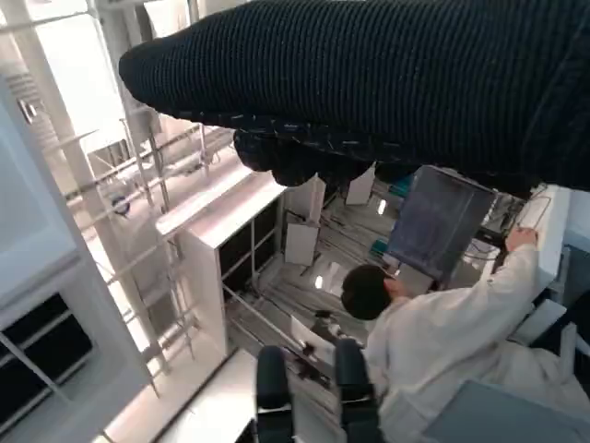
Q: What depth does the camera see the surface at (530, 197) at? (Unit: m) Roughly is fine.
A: The surface at (530, 197) sits about 1.6 metres away.
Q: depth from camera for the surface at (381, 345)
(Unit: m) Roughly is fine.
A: The camera is 1.1 metres from the surface at (381, 345).
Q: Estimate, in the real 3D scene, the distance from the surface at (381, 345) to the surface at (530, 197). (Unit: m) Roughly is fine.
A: Just about 1.0 metres.
